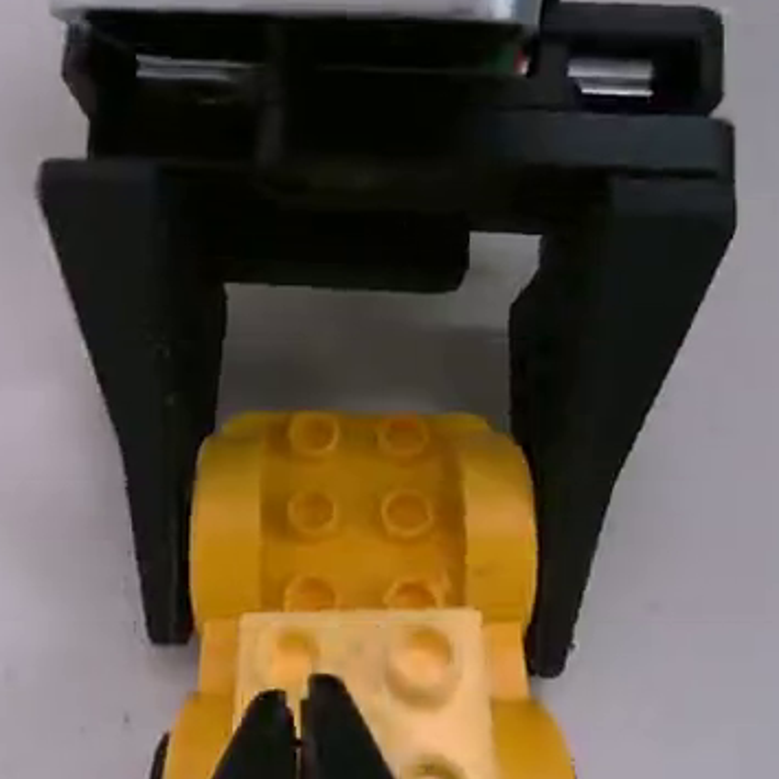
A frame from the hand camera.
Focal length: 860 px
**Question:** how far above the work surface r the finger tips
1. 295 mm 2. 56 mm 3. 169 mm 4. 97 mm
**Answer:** 2.

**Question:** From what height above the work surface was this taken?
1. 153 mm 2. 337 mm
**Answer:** 1.

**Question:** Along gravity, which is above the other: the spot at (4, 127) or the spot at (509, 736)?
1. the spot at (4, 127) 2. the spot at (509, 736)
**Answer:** 2.

